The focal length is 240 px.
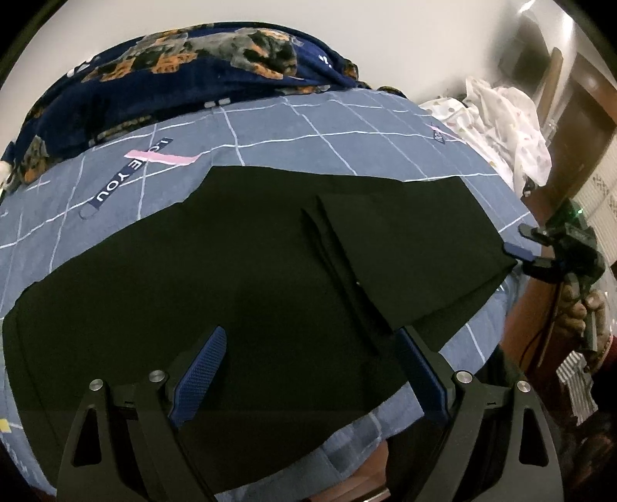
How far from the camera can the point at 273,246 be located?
18.0cm

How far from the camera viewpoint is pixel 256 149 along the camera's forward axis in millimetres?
269

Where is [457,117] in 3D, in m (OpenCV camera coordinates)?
(0.579, -0.561, 0.673)

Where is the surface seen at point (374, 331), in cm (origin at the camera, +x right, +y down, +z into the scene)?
(4.5, 4.9, 15.6)

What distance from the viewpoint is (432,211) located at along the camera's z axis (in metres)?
0.24

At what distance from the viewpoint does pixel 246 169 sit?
0.693 ft

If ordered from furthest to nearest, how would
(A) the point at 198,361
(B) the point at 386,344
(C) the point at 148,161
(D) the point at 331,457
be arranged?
1. (C) the point at 148,161
2. (B) the point at 386,344
3. (D) the point at 331,457
4. (A) the point at 198,361

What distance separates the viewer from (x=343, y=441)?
119mm

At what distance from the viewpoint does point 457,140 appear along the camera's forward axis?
0.46 metres

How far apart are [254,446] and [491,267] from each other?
0.939ft

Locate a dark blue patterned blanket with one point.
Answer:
(185, 73)

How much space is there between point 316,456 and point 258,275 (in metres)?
0.13

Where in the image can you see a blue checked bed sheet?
(347,139)

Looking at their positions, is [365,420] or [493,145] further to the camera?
[493,145]

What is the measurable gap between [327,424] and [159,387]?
9.8 cm

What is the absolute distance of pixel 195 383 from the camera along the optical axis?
0.07 m

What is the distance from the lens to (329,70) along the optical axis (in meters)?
0.40

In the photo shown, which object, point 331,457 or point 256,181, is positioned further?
point 256,181

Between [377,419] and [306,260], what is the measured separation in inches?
5.06
